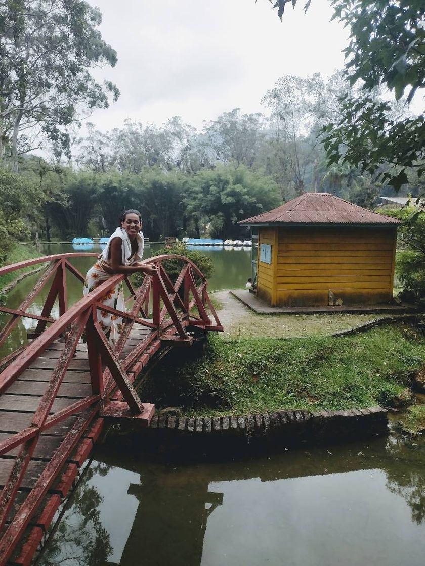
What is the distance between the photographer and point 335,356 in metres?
7.08

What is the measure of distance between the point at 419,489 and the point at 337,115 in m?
35.1

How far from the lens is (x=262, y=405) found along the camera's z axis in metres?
5.89

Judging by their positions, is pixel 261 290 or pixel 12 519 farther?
pixel 261 290

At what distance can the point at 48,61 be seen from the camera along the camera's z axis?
2248 cm

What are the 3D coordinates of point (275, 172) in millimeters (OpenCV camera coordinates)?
(6877, -12028, 41000)

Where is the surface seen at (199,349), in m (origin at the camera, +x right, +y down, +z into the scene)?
(-0.24, 1.18, 6.68)

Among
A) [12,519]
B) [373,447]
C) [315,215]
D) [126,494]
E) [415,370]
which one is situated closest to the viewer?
[12,519]

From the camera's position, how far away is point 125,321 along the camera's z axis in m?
3.81

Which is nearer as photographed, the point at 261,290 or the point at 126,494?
the point at 126,494

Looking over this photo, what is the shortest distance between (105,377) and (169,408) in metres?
2.86

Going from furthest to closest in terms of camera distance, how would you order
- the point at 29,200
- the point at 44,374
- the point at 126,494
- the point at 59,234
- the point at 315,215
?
the point at 59,234, the point at 29,200, the point at 315,215, the point at 126,494, the point at 44,374

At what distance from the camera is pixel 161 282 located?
429cm

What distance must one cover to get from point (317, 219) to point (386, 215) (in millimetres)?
3251

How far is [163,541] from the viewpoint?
4.01 meters

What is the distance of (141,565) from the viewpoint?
3.70m

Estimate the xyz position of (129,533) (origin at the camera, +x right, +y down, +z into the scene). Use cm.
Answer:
(-90, 273, 412)

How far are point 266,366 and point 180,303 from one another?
78.0 inches

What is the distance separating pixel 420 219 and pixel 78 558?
9.84m

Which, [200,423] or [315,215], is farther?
[315,215]

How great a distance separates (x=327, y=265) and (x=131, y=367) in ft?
24.7

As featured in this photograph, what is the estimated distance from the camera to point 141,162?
4994cm

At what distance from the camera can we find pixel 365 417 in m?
5.75
